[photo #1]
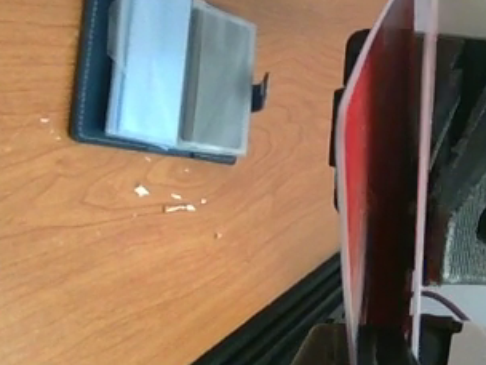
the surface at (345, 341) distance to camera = 8.7 centimeters
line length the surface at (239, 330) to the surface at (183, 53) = 22.4 centimeters
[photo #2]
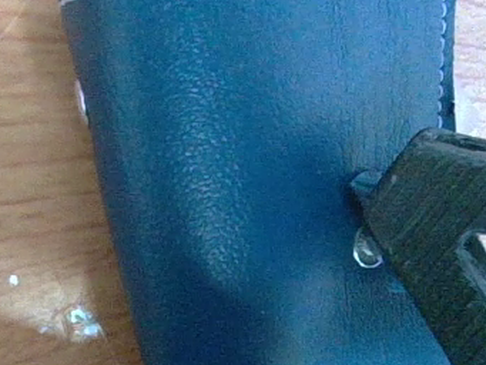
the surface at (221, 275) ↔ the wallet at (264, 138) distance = 2.0 centimeters
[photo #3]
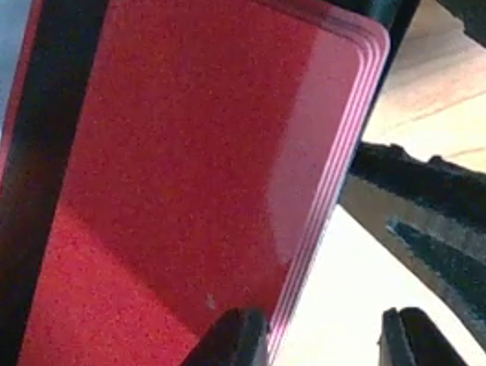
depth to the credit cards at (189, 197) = 10.4 centimeters
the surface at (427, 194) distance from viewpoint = 11.3 centimeters
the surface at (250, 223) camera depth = 10.1 centimeters
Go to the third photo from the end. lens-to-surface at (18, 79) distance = 30.1 centimeters
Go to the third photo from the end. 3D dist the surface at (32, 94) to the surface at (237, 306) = 24.7 centimeters
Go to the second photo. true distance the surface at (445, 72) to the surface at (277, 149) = 4.6 centimeters
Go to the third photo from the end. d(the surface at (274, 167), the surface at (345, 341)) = 44.3 centimeters
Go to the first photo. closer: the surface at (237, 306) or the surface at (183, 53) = the surface at (183, 53)
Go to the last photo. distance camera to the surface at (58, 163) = 11.1 centimeters
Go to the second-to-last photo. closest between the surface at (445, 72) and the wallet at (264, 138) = the wallet at (264, 138)
